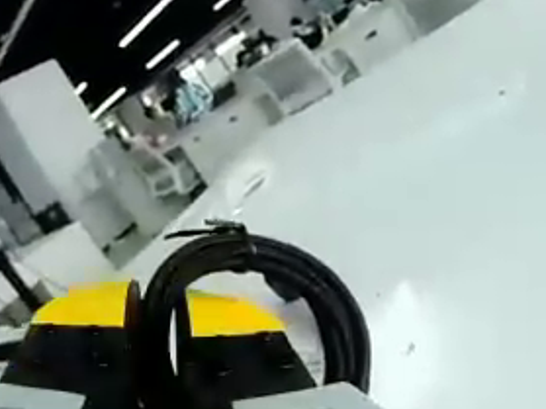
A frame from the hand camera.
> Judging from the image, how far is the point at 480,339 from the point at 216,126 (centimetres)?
Around 293.2 centimetres.
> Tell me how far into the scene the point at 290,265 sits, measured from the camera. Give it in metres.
0.122 metres.
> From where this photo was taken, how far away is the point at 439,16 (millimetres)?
About 1369 millimetres.
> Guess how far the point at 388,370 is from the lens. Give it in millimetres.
Looks like 237 millimetres.
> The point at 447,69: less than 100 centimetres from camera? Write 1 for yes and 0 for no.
1
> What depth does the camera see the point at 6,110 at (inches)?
It's roughly 160.6 inches from the lens.
